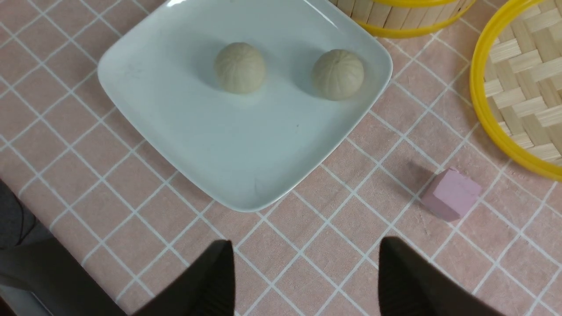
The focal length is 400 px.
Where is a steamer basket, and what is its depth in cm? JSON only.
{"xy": [397, 19], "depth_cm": 41.8}
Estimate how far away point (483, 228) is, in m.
0.390
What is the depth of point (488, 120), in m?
0.411
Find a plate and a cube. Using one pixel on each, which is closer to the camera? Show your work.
Plate: pixel (244, 143), depth ≈ 40.7 cm
Cube: pixel (449, 198), depth ≈ 36.3 cm
Compare the depths: 36.3 < 40.7
Closer to the camera: cube
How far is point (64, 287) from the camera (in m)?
0.498
